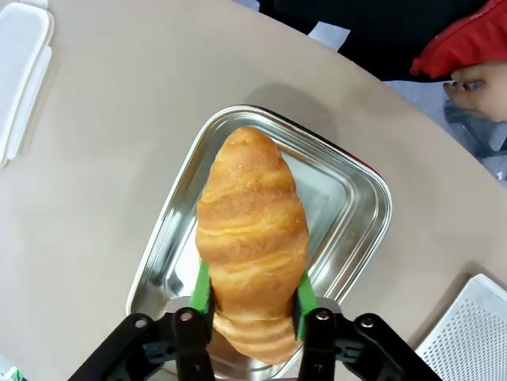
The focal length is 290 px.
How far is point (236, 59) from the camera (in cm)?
20.2
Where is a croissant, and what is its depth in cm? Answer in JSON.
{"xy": [252, 237], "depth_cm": 11.7}
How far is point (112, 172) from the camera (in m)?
0.225
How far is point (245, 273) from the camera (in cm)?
11.7
